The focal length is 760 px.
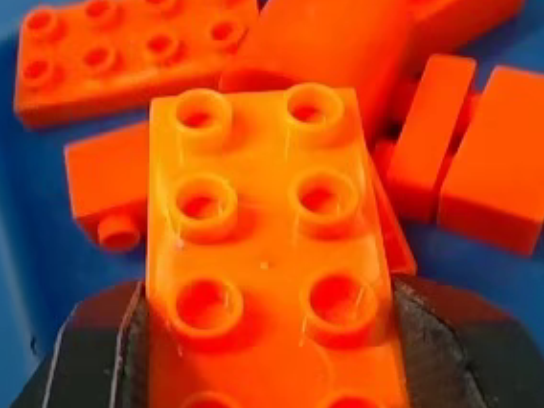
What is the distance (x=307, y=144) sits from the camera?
0.373ft

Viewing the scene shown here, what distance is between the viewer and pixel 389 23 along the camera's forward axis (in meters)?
0.158

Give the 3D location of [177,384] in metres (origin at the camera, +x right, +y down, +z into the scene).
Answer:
(-0.011, 0.021, 0.088)

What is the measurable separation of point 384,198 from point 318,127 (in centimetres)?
3.5

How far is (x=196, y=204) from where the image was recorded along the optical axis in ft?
0.350

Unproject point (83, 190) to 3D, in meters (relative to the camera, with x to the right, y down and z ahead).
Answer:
(-0.039, -0.003, 0.156)

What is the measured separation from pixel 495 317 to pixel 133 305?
0.040 metres

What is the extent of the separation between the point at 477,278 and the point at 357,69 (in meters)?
0.046

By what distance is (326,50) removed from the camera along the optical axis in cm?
14.7

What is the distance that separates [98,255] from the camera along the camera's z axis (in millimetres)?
162

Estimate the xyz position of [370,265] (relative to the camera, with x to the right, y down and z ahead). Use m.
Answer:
(0.012, 0.008, 0.101)

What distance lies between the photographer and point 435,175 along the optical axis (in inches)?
5.85

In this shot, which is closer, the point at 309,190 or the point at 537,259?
the point at 309,190

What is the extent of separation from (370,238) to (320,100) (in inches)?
1.03

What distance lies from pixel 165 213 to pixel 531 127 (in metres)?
0.080

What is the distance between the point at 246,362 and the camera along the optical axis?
3.57 inches

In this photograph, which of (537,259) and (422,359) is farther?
(537,259)

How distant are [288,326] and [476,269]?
0.068 m

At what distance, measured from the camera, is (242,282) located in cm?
9.8

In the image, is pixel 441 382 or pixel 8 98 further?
pixel 8 98

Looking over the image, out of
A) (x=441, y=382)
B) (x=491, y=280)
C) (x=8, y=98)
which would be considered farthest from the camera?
(x=8, y=98)

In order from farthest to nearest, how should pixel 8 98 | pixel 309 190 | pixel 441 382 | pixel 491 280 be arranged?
pixel 8 98 > pixel 491 280 > pixel 309 190 > pixel 441 382

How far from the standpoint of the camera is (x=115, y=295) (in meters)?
0.092
